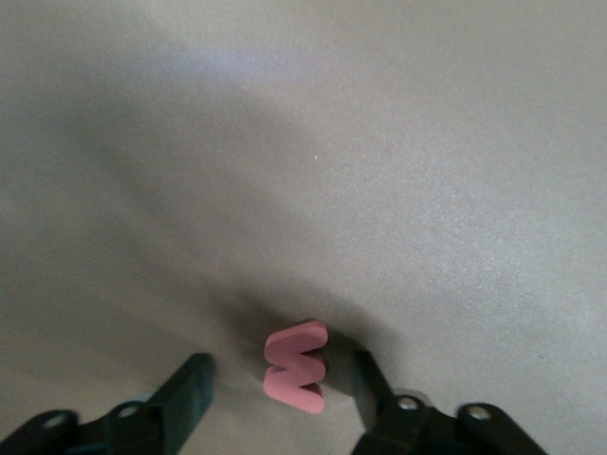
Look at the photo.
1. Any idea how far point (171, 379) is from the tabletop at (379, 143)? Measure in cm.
11.5 cm
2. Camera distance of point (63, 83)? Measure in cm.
13.4 cm
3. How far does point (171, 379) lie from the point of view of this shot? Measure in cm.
13.0 cm
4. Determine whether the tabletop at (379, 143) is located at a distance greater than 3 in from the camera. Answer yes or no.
yes
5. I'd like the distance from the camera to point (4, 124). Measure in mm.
136 mm
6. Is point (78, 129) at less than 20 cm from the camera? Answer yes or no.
yes
